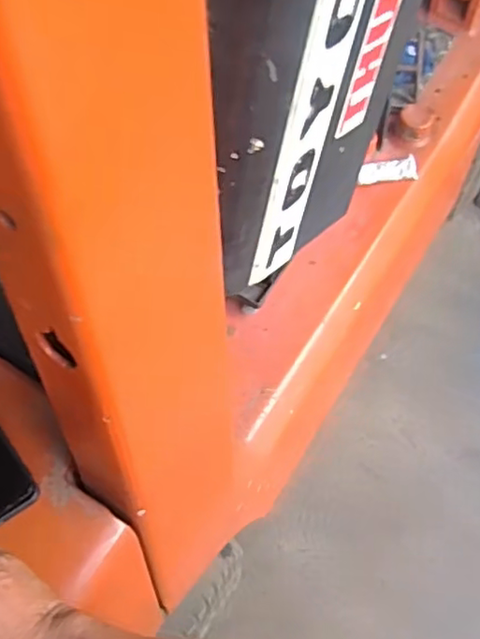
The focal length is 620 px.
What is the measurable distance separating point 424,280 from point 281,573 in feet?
2.673

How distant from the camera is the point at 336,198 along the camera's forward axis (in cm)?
68.2

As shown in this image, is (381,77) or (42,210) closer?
(42,210)

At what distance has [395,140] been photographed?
3.557 ft

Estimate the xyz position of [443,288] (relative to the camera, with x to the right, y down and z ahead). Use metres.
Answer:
(0.535, -0.076, 1.617)

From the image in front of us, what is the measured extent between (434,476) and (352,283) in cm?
64.5

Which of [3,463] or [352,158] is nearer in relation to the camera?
[3,463]

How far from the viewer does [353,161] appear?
0.665m

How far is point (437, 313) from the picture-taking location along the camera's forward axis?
5.206ft

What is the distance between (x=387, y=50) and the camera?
0.579 metres

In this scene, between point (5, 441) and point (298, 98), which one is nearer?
point (298, 98)

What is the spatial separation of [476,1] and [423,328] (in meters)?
0.727

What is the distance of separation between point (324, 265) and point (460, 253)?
0.822 meters

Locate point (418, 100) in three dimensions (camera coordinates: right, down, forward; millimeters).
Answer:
(318, -382, 1123)

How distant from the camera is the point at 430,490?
1.378m

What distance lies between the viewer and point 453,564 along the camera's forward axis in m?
1.304

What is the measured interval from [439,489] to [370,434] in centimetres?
19.6

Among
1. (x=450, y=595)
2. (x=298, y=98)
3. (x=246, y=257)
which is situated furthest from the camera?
(x=450, y=595)

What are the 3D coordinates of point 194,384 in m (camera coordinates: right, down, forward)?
(-0.034, 0.051, 0.479)

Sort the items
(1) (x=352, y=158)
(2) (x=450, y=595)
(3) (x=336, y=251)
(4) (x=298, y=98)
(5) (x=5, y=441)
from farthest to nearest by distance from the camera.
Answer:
(2) (x=450, y=595)
(3) (x=336, y=251)
(1) (x=352, y=158)
(5) (x=5, y=441)
(4) (x=298, y=98)

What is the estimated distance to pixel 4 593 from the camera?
1.322ft

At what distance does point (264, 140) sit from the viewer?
1.631 ft

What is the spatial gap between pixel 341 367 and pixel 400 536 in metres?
0.555
